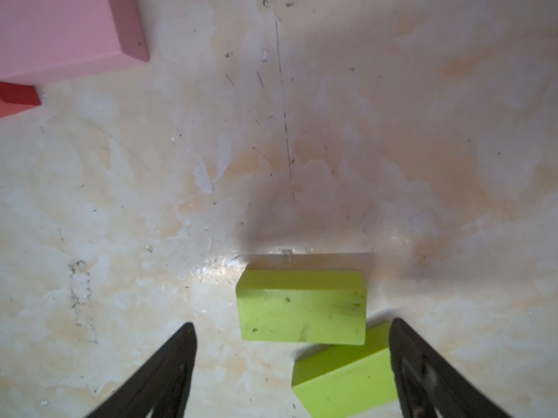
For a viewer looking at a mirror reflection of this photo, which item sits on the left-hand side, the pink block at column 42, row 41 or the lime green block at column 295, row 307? the lime green block
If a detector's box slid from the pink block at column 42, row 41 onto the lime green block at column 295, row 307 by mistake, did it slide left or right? right
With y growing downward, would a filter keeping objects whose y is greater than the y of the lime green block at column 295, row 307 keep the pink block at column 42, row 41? no
